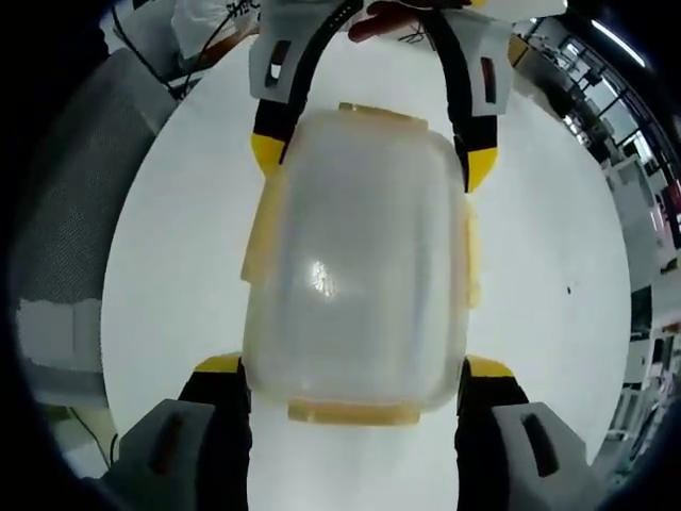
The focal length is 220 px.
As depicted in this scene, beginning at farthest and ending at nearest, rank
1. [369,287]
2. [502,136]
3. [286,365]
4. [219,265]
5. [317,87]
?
1. [502,136]
2. [317,87]
3. [219,265]
4. [369,287]
5. [286,365]

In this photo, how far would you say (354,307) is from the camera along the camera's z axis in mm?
113

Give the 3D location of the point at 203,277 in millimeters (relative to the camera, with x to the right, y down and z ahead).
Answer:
(-120, 15, 159)

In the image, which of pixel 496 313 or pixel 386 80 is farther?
pixel 386 80

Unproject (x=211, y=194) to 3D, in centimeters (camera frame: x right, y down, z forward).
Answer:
(-12.8, -6.1, 17.7)

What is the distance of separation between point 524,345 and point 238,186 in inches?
12.99

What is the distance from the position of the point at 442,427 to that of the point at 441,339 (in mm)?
122

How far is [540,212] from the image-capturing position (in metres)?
0.222

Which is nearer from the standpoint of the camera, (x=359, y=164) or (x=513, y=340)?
(x=359, y=164)

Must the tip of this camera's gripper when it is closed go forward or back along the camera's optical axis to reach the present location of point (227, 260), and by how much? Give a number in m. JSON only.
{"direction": "forward", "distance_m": 0.037}

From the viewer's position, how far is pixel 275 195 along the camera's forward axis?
11.6 centimetres

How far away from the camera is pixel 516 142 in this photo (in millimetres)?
254

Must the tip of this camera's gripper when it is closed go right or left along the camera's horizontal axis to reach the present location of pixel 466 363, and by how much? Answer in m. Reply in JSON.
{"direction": "right", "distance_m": 0.047}

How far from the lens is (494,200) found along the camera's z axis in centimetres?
21.1

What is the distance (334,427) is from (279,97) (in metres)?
0.220

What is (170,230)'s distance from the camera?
0.539 feet

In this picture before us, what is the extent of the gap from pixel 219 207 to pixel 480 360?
222mm

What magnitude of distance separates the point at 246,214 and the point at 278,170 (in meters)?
0.072

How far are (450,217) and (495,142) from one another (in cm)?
5.6

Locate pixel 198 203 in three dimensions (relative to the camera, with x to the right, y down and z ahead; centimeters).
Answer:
(-14.1, -5.2, 17.3)

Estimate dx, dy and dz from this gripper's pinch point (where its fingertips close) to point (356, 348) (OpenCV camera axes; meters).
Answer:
(-0.007, -0.011, -0.023)

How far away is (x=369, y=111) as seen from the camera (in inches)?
4.85

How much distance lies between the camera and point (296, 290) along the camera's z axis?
4.32 inches

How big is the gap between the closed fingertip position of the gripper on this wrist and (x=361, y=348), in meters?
0.025

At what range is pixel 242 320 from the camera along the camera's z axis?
15.6 cm

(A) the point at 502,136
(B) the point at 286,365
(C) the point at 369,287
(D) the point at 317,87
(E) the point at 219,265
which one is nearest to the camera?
(B) the point at 286,365

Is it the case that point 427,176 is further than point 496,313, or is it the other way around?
point 496,313
